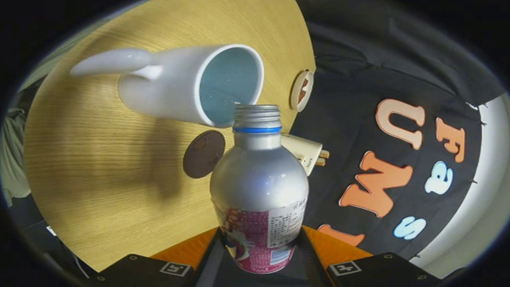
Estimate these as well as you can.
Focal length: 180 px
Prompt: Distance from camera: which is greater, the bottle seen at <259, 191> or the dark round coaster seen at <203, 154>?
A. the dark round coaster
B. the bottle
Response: A. the dark round coaster

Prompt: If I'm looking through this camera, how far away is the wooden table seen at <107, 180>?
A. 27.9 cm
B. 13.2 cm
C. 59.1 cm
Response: B. 13.2 cm

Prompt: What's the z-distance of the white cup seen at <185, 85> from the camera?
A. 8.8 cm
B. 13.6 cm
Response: A. 8.8 cm

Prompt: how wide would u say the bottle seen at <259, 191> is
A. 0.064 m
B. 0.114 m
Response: A. 0.064 m

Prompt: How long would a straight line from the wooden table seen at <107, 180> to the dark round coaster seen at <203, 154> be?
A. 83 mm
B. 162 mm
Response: B. 162 mm

